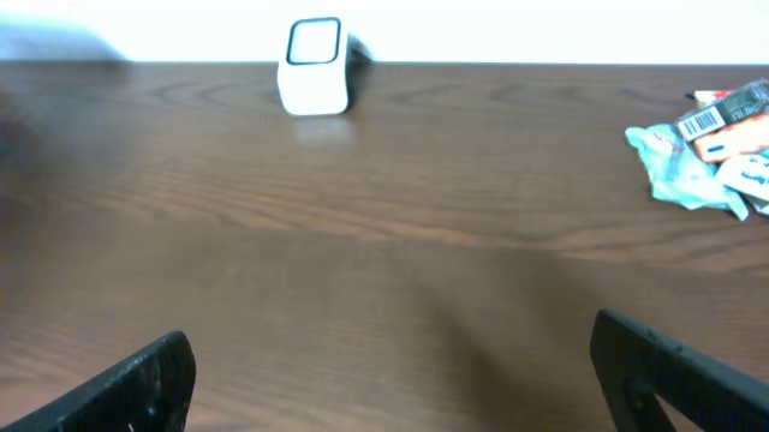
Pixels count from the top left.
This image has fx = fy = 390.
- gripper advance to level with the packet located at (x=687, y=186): 266 millimeters
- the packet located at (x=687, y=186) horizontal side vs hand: Right
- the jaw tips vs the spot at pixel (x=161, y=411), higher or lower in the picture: Higher
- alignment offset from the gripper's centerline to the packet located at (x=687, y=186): Right: 282 millimeters, down: 53 millimeters
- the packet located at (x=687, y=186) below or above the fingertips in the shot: Above
